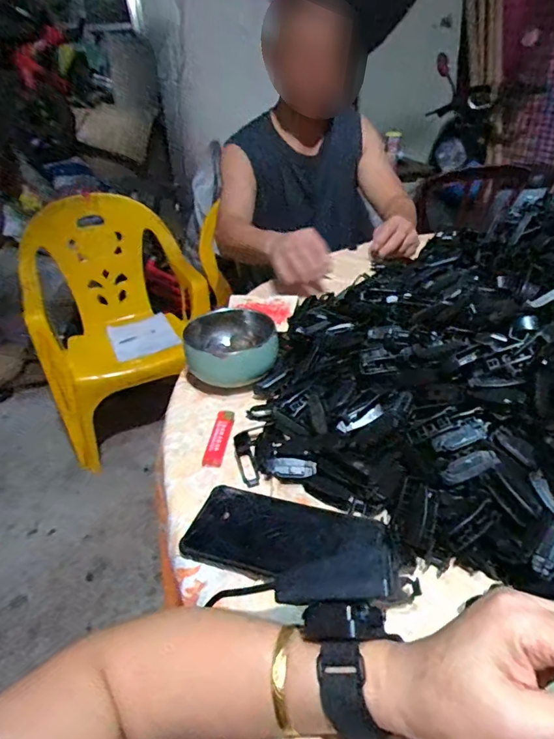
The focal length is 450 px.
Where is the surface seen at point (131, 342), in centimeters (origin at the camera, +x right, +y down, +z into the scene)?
(-54.1, -10.1, 169.6)

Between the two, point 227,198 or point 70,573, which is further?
point 70,573

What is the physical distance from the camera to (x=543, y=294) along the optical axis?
1.402 ft

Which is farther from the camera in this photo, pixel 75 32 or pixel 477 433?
pixel 75 32

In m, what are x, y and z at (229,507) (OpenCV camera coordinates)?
(-0.044, 0.129, 0.423)

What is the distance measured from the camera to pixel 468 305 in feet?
1.579

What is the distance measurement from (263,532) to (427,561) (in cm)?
13.8

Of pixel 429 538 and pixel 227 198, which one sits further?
pixel 227 198

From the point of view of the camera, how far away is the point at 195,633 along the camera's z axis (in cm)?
30.8

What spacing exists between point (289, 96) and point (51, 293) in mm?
1233

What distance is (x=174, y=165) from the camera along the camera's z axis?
99.98 inches

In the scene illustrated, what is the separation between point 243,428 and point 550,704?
36.4cm

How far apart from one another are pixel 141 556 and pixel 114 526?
12.1 centimetres

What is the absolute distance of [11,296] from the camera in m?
2.012

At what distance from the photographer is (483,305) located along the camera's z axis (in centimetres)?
46.9

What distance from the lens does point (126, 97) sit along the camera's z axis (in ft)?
7.660

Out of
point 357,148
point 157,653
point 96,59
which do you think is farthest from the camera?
point 96,59

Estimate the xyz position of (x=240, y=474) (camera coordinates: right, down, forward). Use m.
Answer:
(-0.038, 0.108, 0.468)

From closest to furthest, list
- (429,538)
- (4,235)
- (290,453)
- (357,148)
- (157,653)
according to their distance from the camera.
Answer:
1. (157,653)
2. (429,538)
3. (290,453)
4. (357,148)
5. (4,235)

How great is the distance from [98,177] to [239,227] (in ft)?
4.760

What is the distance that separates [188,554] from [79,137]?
2.143 m

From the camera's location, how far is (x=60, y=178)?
6.628 feet

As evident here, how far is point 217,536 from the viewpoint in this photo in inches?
15.73
